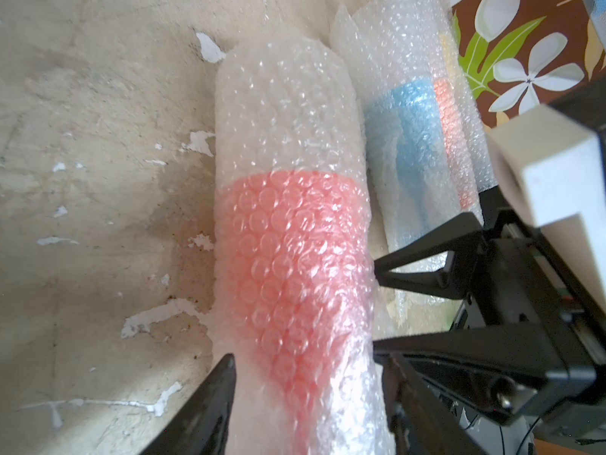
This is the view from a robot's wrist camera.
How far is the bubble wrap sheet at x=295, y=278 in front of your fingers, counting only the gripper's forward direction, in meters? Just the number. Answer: 0.031
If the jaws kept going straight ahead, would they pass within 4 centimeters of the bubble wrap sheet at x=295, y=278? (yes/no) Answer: Yes.
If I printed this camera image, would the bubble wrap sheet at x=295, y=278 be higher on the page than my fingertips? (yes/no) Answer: Yes.
